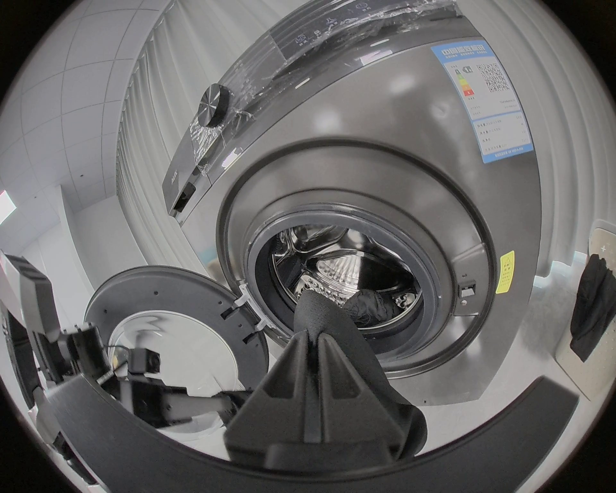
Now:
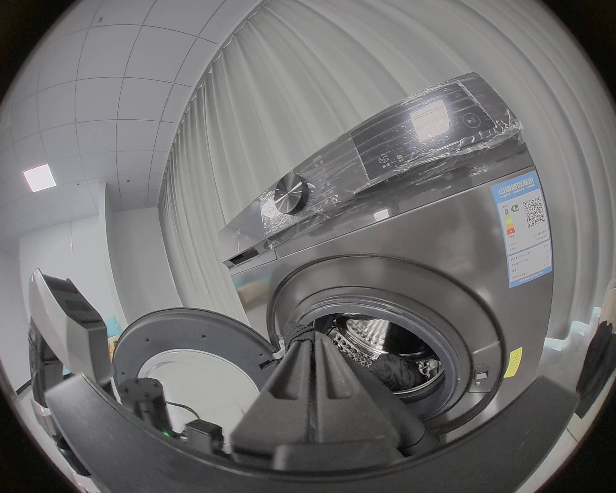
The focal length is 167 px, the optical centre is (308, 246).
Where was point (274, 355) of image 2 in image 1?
[236, 303]
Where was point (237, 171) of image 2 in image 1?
[185, 129]
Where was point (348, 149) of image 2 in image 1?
[266, 44]
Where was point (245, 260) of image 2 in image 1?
[187, 202]
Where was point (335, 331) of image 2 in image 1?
[306, 275]
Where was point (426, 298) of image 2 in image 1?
[380, 188]
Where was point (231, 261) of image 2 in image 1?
[175, 209]
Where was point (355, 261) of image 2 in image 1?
[288, 159]
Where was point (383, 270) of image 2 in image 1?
[321, 161]
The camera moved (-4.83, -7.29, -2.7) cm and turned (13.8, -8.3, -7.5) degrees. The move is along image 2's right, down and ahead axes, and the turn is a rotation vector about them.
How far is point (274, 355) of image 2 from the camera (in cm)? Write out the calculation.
Match in image 1: (236, 303)
Lens distortion: too large to triangulate
Depth ≈ 34.0 cm
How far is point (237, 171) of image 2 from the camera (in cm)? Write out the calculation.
Match in image 1: (185, 129)
Lens distortion: too large to triangulate
Depth ≈ 93.9 cm
